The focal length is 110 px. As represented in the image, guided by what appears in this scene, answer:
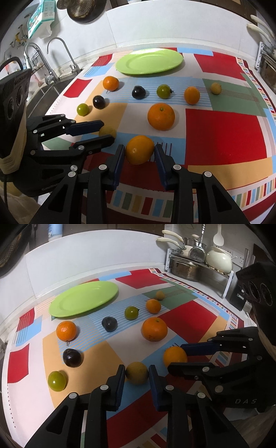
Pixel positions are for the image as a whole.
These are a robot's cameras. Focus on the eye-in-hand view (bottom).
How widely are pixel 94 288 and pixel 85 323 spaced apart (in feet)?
0.592

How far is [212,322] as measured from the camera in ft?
0.735

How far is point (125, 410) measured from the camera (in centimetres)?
10.5

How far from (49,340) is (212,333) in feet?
1.177

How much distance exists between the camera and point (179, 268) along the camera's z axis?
453 mm

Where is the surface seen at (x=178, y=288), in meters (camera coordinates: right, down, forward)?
(0.163, -0.207, 0.357)

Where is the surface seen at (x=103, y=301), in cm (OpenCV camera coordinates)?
(-7.7, -9.1, 22.5)

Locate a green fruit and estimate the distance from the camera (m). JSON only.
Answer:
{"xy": [57, 380], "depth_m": 0.102}

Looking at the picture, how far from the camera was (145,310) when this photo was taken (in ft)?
0.774

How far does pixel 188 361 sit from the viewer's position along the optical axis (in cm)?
15.2

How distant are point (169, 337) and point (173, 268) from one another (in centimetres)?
54.9

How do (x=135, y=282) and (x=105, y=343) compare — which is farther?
(x=135, y=282)

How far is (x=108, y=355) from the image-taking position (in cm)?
15.4

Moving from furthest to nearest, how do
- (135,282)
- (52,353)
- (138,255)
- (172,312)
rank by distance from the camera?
(138,255) > (135,282) > (172,312) > (52,353)

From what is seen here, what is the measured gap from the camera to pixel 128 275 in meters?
0.415

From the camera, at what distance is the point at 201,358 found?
0.508 feet

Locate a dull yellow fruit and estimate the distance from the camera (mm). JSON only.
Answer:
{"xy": [137, 373], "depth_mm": 114}

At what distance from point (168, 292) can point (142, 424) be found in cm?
35.7

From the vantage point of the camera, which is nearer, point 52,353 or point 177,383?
point 177,383
